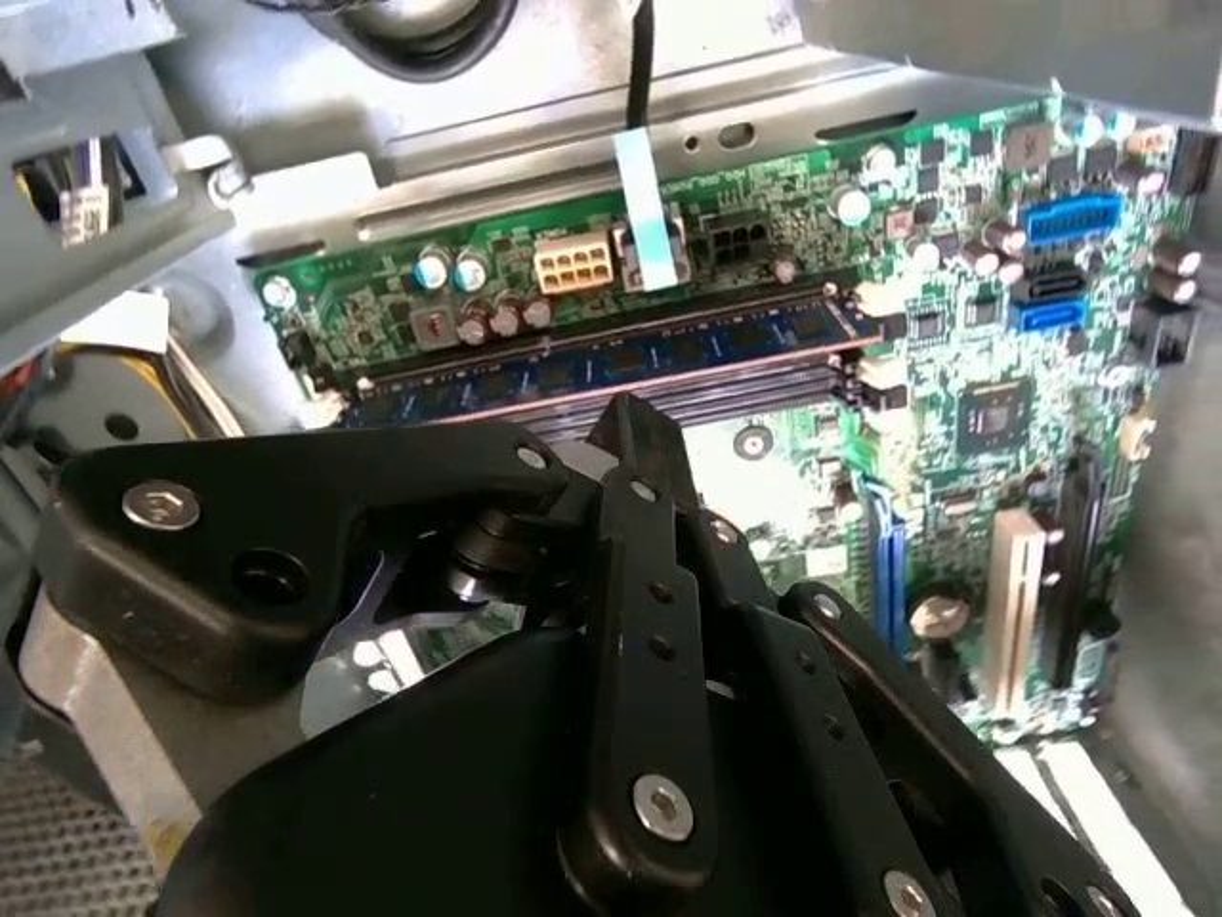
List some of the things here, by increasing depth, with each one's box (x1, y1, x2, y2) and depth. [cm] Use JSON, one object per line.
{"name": "black cable", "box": [38, 155, 76, 193], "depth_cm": 16.2}
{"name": "black cable", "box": [626, 0, 655, 130], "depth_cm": 17.2}
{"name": "blue RAM module", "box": [340, 298, 880, 428], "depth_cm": 17.8}
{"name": "black cable", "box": [306, 0, 517, 84], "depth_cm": 17.9}
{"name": "black cable", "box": [101, 138, 124, 227], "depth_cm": 17.9}
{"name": "blue RAM module", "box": [1022, 193, 1123, 246], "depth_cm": 18.8}
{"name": "blue RAM module", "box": [1010, 298, 1088, 334], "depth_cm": 20.1}
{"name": "green computer motherboard", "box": [252, 99, 1214, 743], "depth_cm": 20.4}
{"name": "blue RAM module", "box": [869, 493, 909, 659], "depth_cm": 23.0}

